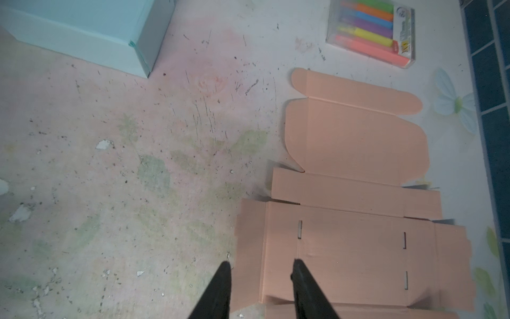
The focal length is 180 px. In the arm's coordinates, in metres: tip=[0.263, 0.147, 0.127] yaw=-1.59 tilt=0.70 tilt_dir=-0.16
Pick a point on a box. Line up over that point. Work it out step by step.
Box: pixel (353, 243)
Going straight down, the gripper lands at: (245, 237)
Offset right in the picture ≈ 0.137 m
Offset up in the picture ≈ -0.009 m
Picture right, in the arm's axes = (cos(yaw), sin(yaw)) = (cos(-1.59), sin(-1.59)) = (-0.019, -1.000)
Picture up, in the arm's axes = (-sin(yaw), cos(yaw)) = (1.000, -0.019)
Move = offset right * picture right + offset up * picture up = 0.137 * (-0.019, -1.000) + (-0.009) * (1.000, -0.019) = (-0.012, -0.137) m
Target = tip + move = (0.263, 0.147) + (-0.012, -0.137) = (0.251, 0.010) m
Length of the move = sqrt((-0.012)^2 + (-0.137)^2) = 0.138 m
Lined up already (within 0.02 m)? 0.138 >= 0.02, so no
